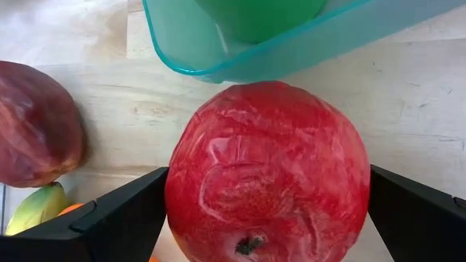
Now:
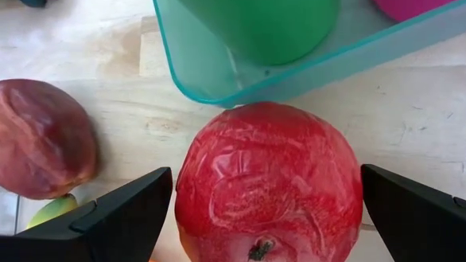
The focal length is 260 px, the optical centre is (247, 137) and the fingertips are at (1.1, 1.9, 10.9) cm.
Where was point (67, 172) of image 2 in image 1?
[52, 158]
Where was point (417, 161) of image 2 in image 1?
[415, 140]
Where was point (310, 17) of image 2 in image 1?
out of view
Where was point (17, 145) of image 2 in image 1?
out of view
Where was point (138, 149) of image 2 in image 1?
[127, 134]
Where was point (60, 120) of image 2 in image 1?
[43, 104]
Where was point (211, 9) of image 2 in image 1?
out of view
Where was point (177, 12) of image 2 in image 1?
out of view
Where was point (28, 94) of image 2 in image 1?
[7, 76]
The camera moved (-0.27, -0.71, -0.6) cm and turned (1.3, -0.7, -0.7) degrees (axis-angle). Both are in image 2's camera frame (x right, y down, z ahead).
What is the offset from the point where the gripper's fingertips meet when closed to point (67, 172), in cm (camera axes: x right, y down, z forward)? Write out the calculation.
In image 1: (52, 158)
Lens distortion: small
Without the rotation = (52, 158) rotated by (-1.3, 0.7, 0.7) degrees = (56, 161)
Parallax in x = 56 − 67 = -11 px
Pixels from centre = 56 − 247 = -191 px
Depth = (focal length × move right − pixels from centre × move ahead) / parallax = (260 × (-0.27) − (-191) × (-0.6)) / (-11) = (-70.2 − 114.6) / (-11) = -184.8 / (-11) = 16.8 cm
Right of the camera ≈ -11.8 cm
Down from the camera ≈ 2.3 cm
From the fingertips = (right, down, depth) − fingertips = (-11.8, 2.3, 16.8) − (1.1, 1.9, 10.9) = (-12.9, 0.4, 5.9) cm
Would the fingertips close on that exact spot? no
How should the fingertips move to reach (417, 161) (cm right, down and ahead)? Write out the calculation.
In image 1: (415, 140)
Lens distortion: small
Without the rotation = (415, 140) rotated by (-1.3, 0.7, 0.7) degrees = (420, 148)
Parallax in y = 148 − 161 = -13 px
Pixels from centre = 148 − 137 = 11 px
Depth = (focal length × move down − pixels from centre × move ahead) / parallax = (260 × (-0.71) − 11 × (-0.6)) / (-13) = (-184.6 − (-6.6)) / (-13) = -178 / (-13) = 13.7 cm
Right of the camera = (x − centre x) × depth / focal length = (417 − 247) × 13.7 / 260 = 9.0 cm
Down from the camera = (y − centre y) × depth / focal length = (161 − 137) × 13.7 / 260 = 1.3 cm
From the fingertips = (right, down, depth) − fingertips = (9.0, 1.3, 13.7) − (1.1, 1.9, 10.9) = (7.9, -0.6, 2.8) cm
Would the fingertips close on that exact spot? no
